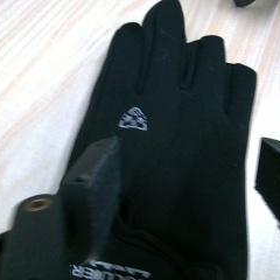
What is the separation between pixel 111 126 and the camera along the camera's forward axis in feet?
0.516

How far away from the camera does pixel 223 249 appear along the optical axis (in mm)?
123

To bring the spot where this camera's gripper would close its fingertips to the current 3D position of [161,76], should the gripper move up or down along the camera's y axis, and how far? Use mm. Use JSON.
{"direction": "up", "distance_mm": 51}

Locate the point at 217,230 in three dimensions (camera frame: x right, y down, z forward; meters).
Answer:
(0.040, 0.047, 0.127)

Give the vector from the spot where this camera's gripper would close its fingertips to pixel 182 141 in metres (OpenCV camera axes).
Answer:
(0.005, -0.006, 0.044)

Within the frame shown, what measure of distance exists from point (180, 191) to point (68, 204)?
0.260 feet

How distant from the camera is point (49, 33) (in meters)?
0.200

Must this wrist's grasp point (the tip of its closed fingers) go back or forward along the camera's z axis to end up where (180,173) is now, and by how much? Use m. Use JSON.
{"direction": "forward", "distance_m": 0.031}

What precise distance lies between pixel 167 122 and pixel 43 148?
7.9cm

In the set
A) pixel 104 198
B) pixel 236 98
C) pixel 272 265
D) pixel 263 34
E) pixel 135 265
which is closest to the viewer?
pixel 104 198

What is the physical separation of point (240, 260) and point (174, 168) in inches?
2.30

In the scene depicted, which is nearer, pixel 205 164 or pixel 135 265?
pixel 135 265

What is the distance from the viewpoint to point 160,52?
0.590 ft

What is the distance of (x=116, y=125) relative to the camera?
157mm

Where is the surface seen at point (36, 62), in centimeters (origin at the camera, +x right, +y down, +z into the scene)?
(-7.3, -5.5, 18.8)

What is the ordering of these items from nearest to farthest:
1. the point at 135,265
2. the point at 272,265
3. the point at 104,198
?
1. the point at 104,198
2. the point at 135,265
3. the point at 272,265

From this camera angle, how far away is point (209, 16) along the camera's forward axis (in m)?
0.219

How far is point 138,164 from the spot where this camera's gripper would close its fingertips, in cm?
3.9

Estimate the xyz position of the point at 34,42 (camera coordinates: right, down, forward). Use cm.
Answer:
(-7.7, -7.2, 19.5)

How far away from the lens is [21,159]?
16.0 cm

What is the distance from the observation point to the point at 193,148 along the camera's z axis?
0.505 ft

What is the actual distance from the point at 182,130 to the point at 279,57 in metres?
0.122

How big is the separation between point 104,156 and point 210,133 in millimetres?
95

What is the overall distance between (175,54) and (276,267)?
154mm

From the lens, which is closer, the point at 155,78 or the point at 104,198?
the point at 104,198

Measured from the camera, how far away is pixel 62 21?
20.5 centimetres

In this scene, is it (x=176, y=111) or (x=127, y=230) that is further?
(x=176, y=111)
